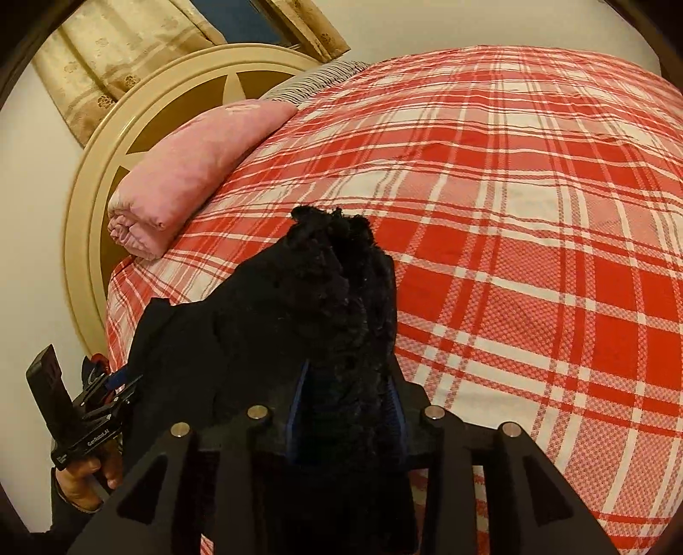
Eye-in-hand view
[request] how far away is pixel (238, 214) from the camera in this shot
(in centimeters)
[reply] 36.9
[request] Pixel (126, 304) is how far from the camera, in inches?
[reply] 19.3
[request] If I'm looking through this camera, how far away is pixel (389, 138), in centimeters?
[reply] 28.5
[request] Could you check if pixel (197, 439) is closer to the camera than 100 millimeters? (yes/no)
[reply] yes
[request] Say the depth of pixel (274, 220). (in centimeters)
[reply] 29.3
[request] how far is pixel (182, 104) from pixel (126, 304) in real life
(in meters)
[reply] 0.830
